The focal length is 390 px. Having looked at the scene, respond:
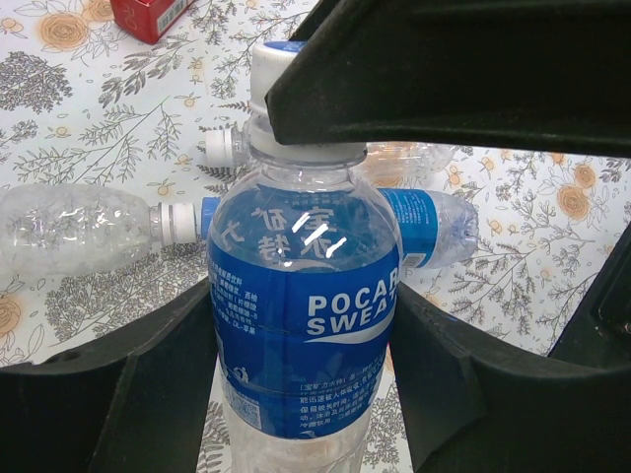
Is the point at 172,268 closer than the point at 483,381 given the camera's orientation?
No

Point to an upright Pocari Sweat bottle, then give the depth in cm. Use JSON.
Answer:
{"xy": [301, 222], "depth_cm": 10.0}

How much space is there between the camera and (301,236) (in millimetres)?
99

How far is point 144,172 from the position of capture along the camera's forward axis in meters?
0.322

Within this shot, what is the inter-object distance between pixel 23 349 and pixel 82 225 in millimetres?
103

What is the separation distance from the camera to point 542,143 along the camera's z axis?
0.072 m

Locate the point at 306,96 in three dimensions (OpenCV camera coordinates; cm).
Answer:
(0.0, -2.9, 7.8)

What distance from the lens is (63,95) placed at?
326 mm

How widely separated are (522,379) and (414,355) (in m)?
0.056

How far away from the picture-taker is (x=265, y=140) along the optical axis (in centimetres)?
9.7

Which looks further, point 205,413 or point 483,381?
point 205,413

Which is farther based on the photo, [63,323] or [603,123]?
[63,323]

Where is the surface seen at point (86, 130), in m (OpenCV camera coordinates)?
(-0.186, -0.092, 0.321)

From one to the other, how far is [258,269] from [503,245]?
1.138ft

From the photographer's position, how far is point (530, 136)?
0.236ft

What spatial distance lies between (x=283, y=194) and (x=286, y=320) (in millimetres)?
33

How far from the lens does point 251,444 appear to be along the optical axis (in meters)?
0.131

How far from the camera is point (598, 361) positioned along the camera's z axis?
1.205ft
